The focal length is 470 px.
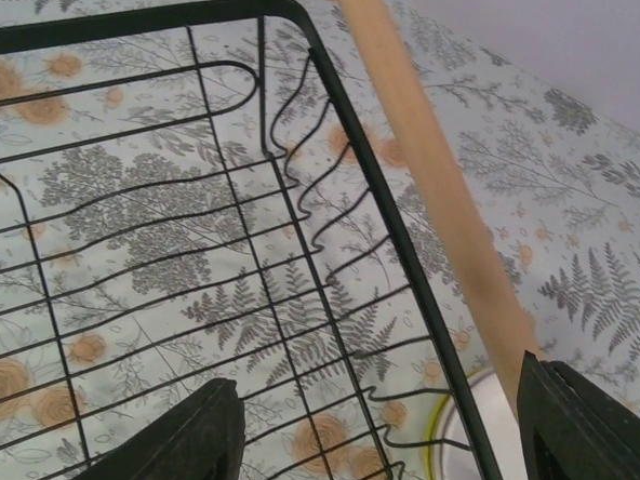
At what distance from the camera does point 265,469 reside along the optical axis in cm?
32.4

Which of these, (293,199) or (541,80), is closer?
(293,199)

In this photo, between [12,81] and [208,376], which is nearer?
[208,376]

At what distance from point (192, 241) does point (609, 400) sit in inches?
12.77

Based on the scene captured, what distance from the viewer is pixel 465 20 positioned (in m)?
0.423

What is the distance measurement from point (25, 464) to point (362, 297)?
0.799 feet

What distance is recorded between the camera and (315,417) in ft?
1.103

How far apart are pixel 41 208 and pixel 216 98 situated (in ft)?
0.500

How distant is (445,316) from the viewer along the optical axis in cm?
36.5

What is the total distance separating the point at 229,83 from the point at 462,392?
31.2 centimetres

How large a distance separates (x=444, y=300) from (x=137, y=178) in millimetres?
257

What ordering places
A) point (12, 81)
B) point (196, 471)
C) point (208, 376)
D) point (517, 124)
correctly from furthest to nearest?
point (517, 124), point (12, 81), point (208, 376), point (196, 471)

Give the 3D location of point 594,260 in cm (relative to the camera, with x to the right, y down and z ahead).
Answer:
(24.7, 1.8, 39.3)

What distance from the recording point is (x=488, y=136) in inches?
16.26

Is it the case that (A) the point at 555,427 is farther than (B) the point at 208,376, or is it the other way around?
(B) the point at 208,376

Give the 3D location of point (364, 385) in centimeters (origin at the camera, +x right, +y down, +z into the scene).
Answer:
(3.4, 10.8, 34.5)

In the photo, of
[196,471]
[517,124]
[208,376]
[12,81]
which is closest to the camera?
[196,471]

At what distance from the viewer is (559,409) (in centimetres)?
7.1

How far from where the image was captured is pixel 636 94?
0.398 metres

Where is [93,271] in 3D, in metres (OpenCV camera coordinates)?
(-0.159, 0.023, 0.346)

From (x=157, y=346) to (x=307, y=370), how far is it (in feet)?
0.349

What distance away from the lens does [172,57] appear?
0.397 metres

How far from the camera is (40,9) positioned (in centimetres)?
39.5
